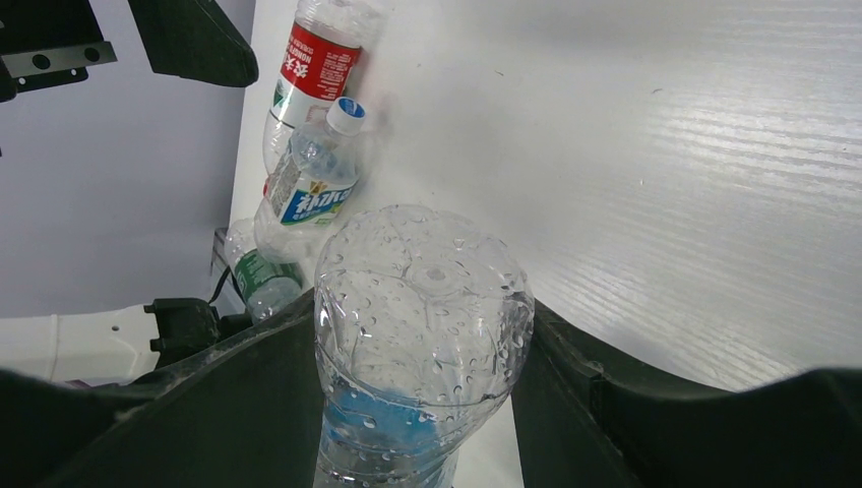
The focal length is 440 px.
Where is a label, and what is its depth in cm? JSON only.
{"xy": [318, 61], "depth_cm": 39.7}
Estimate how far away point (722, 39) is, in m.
0.200
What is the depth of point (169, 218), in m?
0.714
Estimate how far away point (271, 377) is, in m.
0.083
